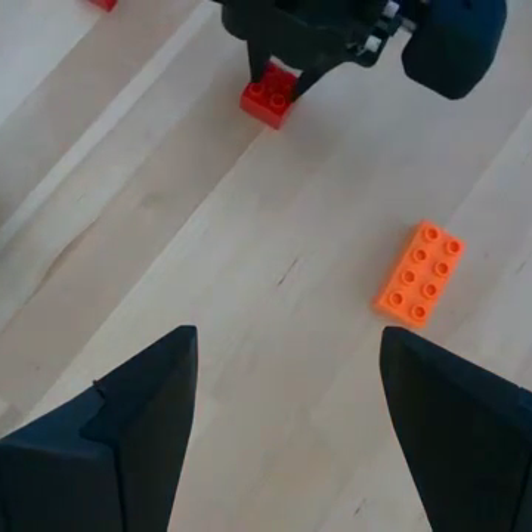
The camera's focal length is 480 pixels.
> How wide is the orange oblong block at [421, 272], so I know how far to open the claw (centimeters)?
About 3.4 centimeters.
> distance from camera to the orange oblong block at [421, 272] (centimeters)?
Depth: 30.5 centimeters.
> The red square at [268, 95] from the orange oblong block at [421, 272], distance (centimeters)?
Around 15.4 centimeters, point to point.
